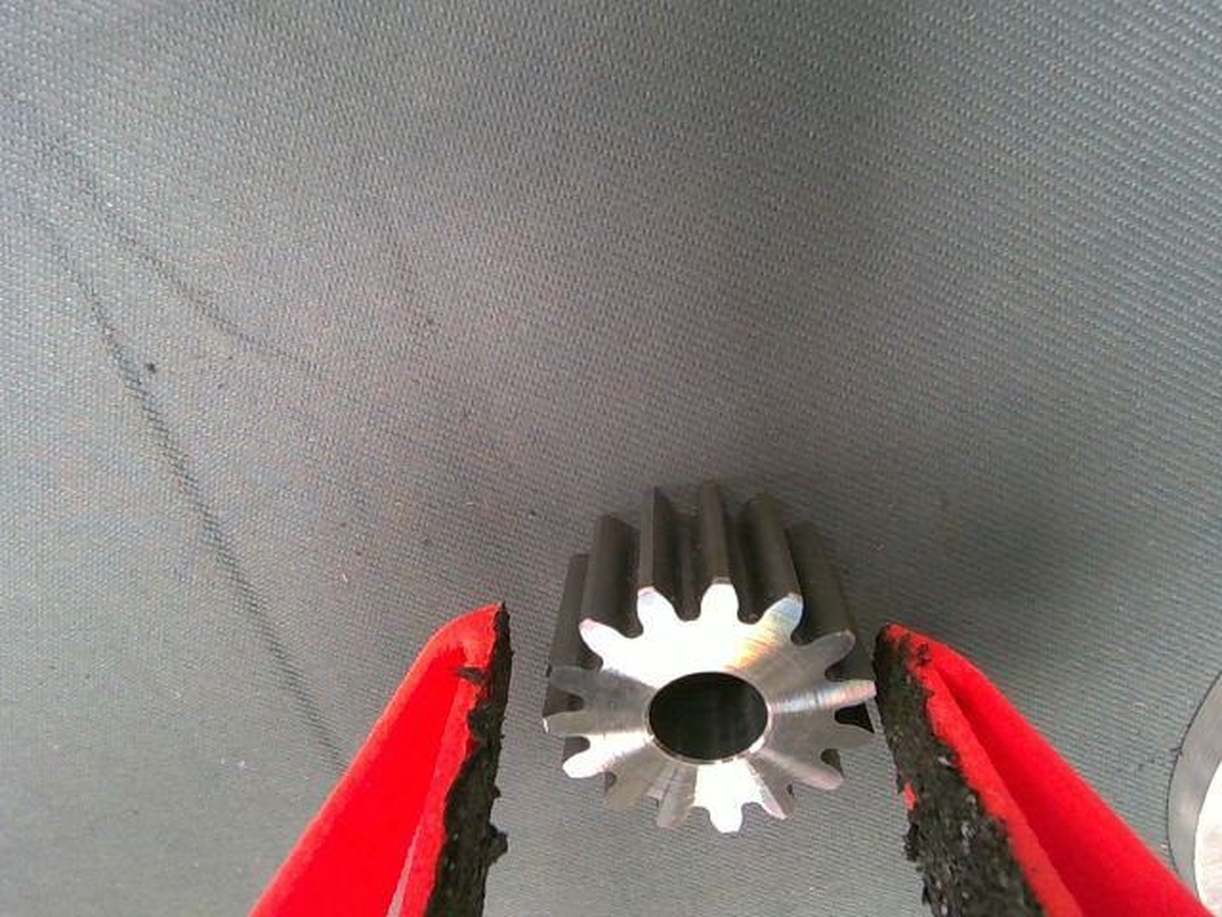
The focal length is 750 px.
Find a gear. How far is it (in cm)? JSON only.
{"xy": [722, 698], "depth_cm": 9.5}
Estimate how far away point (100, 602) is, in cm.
12.3
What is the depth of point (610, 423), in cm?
10.5
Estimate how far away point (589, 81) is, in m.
0.086
